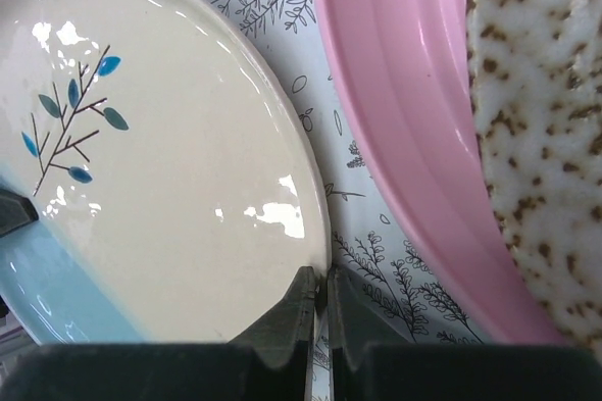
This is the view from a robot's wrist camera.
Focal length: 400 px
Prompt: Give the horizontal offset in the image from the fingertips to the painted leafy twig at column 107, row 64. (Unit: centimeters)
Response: 9.4cm to the left

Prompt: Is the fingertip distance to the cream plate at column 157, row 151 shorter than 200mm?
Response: Yes

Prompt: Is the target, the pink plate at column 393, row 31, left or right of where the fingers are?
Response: Right

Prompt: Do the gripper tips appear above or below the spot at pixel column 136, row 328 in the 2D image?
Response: Above

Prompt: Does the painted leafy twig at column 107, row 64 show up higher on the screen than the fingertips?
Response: Yes

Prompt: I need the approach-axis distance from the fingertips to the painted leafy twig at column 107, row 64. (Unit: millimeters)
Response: Around 81mm

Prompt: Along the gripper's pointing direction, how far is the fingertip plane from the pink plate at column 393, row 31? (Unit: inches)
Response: Around 0.2in

